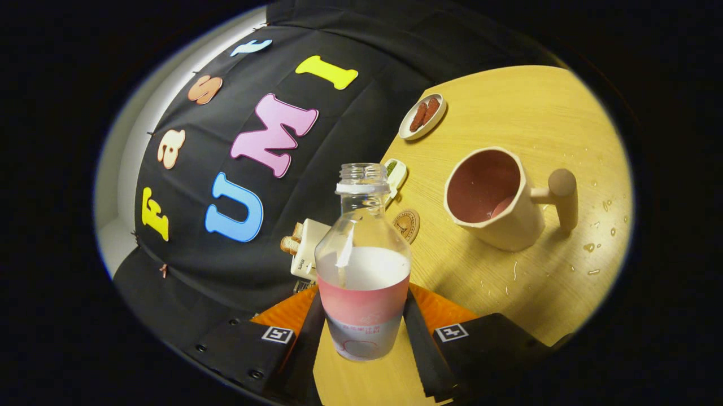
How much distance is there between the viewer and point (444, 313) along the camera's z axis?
9.0 cm

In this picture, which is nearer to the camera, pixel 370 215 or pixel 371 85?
pixel 370 215

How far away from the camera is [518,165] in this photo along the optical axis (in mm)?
106

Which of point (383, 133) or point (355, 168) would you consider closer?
point (355, 168)

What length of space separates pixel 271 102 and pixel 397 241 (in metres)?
0.848

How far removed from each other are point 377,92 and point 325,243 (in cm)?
86.9

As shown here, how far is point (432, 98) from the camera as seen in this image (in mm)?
521

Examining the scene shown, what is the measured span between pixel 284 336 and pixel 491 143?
39.2cm

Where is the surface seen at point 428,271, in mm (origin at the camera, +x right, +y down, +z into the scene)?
(95, 109, 264)

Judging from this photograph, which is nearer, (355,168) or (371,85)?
(355,168)

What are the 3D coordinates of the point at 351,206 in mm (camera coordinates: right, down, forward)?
(-10, -3, 106)

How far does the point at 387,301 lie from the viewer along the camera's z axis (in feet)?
0.320

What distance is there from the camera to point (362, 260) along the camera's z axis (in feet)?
0.314

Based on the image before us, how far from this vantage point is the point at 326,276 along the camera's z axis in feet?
0.326

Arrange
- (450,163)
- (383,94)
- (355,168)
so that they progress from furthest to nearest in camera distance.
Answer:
(383,94)
(450,163)
(355,168)

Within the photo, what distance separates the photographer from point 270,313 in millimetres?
87

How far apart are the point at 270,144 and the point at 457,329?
82.2 cm

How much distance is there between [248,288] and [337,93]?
1.202m

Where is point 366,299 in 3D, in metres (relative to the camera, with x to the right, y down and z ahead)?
(-0.001, 0.058, 0.093)

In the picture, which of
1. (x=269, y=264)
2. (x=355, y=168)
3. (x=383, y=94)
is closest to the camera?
(x=355, y=168)

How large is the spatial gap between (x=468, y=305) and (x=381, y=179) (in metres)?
0.201

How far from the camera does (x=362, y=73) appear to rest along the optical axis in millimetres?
637

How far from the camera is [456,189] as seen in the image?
17.9cm
